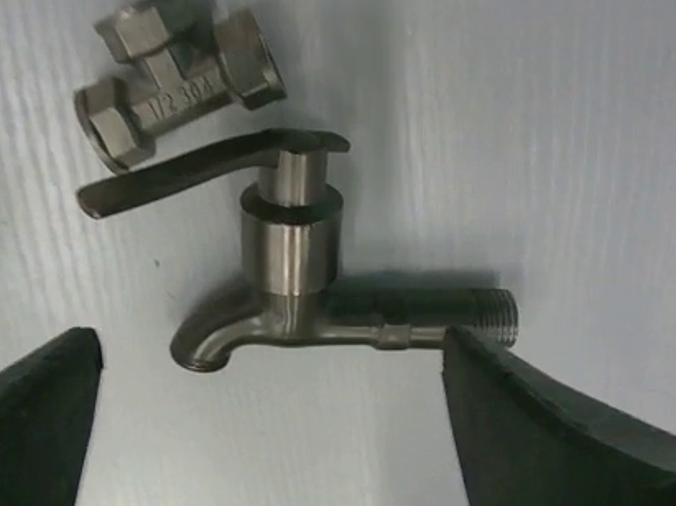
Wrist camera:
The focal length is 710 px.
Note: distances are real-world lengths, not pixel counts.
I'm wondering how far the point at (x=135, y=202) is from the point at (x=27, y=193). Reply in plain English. Best guess: 5.3 cm.
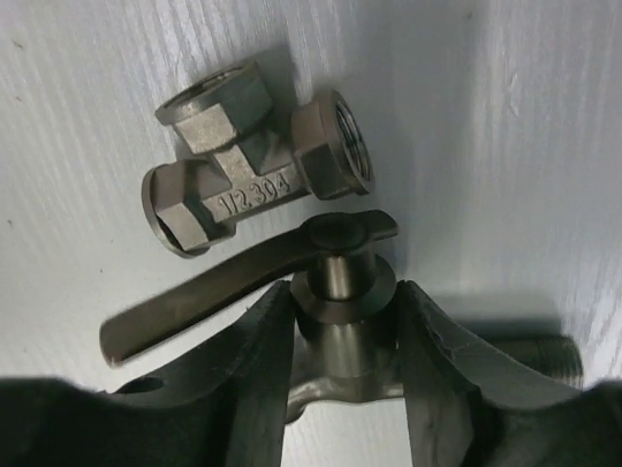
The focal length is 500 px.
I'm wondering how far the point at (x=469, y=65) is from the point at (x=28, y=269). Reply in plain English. Best guess: 15.1 cm.
